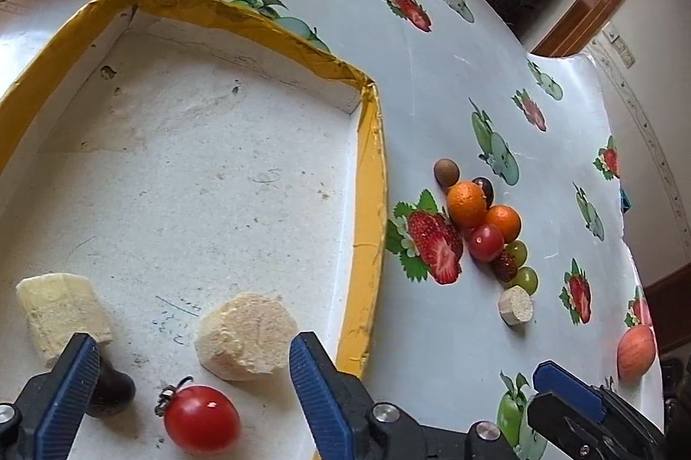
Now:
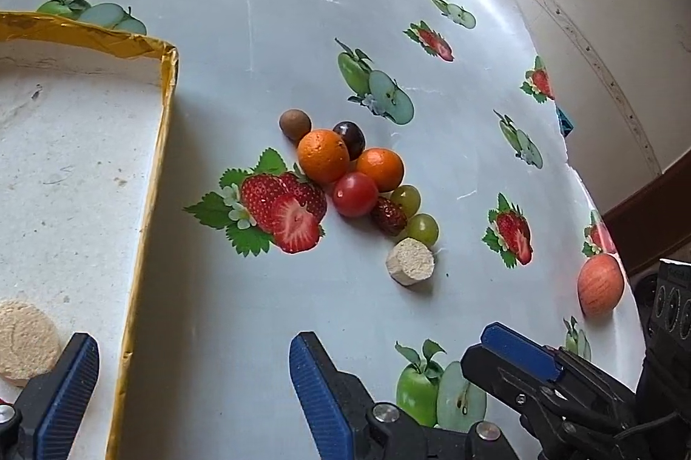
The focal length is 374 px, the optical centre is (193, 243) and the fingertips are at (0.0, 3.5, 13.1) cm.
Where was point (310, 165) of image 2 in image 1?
[459, 211]
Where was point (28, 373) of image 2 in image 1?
[272, 367]
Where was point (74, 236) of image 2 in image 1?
[285, 238]
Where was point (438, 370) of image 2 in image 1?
[524, 399]
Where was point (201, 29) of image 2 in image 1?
[375, 65]
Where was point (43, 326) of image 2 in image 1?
[287, 323]
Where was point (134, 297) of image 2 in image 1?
[372, 306]
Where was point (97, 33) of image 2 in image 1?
[305, 48]
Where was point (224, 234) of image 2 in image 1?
[398, 259]
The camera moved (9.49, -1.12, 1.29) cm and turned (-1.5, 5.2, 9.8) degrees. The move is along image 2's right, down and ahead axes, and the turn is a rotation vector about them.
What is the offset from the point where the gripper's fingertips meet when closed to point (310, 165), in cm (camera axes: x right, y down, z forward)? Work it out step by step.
Same point in image 1: (459, 211)
Lens distortion: too large to triangulate
Depth by eye ≈ 22.9 cm
Right of the camera ≈ 7.5 cm
Down from the camera ≈ -5.0 cm
From the fingertips = (right, down, depth) − fingertips = (7.5, -5.0, 22.9) − (0.0, 3.5, 13.1) = (7.5, -8.5, 9.8) cm
Would the fingertips close on that exact spot? no
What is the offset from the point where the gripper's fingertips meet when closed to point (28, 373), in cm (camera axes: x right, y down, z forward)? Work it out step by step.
Same point in image 1: (272, 367)
Lens distortion: too large to triangulate
Depth by eye ≈ 13.7 cm
Right of the camera ≈ -6.8 cm
Down from the camera ≈ 5.4 cm
From the fingertips = (right, down, depth) − fingertips = (-6.8, 5.4, 13.7) − (0.0, 3.5, 13.1) = (-6.8, 1.9, 0.6) cm
Would the fingertips close on that exact spot? no
